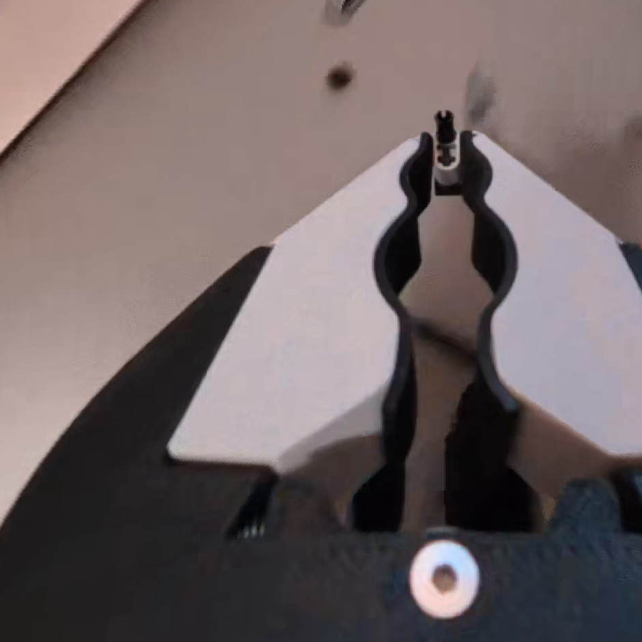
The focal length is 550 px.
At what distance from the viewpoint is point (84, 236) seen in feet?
0.695

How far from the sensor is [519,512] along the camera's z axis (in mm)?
208

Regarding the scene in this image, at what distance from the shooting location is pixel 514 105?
208mm

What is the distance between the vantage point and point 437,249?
8.26 inches

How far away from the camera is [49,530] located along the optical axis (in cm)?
7.1

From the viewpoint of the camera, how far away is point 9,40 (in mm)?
209

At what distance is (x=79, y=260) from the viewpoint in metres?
0.212

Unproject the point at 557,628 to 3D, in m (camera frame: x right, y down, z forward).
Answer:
(0.021, 0.025, 0.050)

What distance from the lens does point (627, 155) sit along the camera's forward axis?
208 millimetres

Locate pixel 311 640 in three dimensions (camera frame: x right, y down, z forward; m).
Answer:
(0.001, 0.025, 0.054)

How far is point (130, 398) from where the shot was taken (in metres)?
0.081
